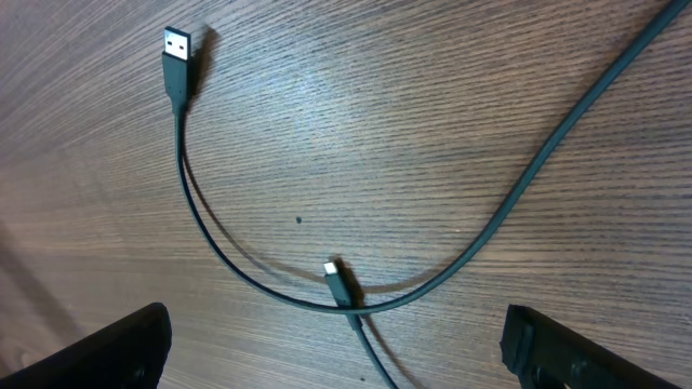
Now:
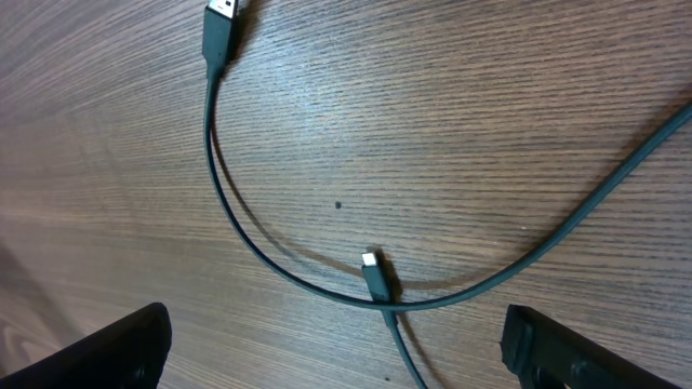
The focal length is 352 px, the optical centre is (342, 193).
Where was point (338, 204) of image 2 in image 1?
[299, 219]
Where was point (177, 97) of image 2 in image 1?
[152, 131]
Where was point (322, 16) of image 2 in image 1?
[264, 52]
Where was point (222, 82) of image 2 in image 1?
[187, 115]
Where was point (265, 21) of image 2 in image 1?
[217, 59]
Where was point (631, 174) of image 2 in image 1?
[537, 176]
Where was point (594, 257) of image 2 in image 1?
[519, 253]
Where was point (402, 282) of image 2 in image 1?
[363, 287]
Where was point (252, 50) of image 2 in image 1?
[210, 85]
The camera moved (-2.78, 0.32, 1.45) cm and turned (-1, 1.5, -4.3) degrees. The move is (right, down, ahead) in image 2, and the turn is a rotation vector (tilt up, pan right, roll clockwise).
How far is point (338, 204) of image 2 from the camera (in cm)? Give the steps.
In image 1: (299, 219)
Lens distortion: small
Corrected for the turn = (299, 219) rotated by (1, -1.5, 4.3) degrees = (288, 209)
Shift in x = 288 - 338 = -50 px
Pixels from centre = 288 - 342 = -54 px
Depth = (focal length × move right - pixels from centre × move ahead) / shift = (352 × (-2.78) - (-54) × 1.45) / (-50) = (-978.56 - (-78.3)) / (-50) = -900.26 / (-50) = 18.0 cm
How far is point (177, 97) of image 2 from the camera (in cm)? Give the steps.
In image 1: (152, 131)
Lens distortion: small
Corrected for the turn = (152, 131) rotated by (1, -1.5, 4.3) degrees = (145, 109)
Shift in x = 145 - 177 = -32 px
Pixels from centre = 145 - 342 = -197 px
Depth = (focal length × move right - pixels from centre × move ahead) / shift = (352 × (-2.78) - (-197) × 1.45) / (-32) = (-978.56 - (-285.65)) / (-32) = -692.91 / (-32) = 21.7 cm
